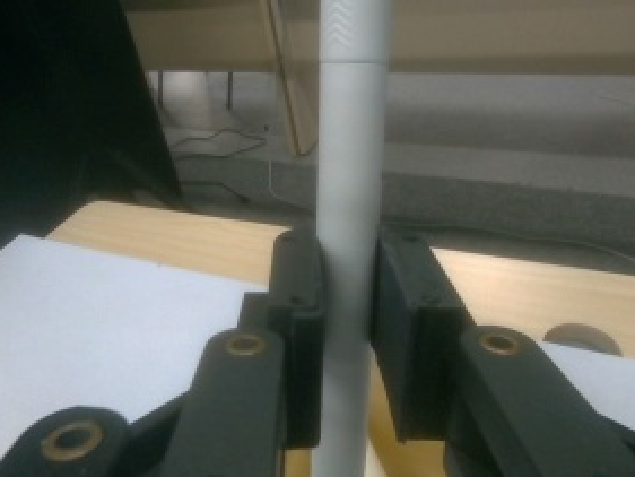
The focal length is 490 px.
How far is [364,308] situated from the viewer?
9.9 cm

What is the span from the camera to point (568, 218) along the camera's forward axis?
1521mm

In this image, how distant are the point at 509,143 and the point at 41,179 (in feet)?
4.976

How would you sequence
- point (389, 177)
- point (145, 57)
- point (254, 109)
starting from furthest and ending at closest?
point (254, 109) → point (145, 57) → point (389, 177)

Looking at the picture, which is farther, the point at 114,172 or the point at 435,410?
the point at 114,172

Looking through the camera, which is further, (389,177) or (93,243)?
(389,177)

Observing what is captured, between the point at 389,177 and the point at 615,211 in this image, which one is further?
the point at 389,177

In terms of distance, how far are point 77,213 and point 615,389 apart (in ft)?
1.836

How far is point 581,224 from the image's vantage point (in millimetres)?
1510

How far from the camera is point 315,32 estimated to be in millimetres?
1597

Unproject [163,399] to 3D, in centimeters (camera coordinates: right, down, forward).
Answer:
(-10.8, 11.2, 34.1)

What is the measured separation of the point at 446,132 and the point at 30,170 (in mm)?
1419

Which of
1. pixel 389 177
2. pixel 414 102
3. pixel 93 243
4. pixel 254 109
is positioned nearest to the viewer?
pixel 93 243

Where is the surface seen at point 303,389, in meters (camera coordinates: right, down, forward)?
(-0.002, 0.024, 0.077)

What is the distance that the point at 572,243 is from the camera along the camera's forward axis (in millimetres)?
1503

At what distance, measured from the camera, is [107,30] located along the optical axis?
120.1cm

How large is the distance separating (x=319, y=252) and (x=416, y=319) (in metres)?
0.026

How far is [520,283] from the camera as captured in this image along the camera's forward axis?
0.402 m

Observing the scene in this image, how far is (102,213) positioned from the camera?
574 mm

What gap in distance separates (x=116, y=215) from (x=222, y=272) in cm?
18.5

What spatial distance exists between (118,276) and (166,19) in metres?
1.589

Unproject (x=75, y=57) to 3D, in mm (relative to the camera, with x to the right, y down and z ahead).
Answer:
(-628, -470, 1244)

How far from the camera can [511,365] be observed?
0.218 ft
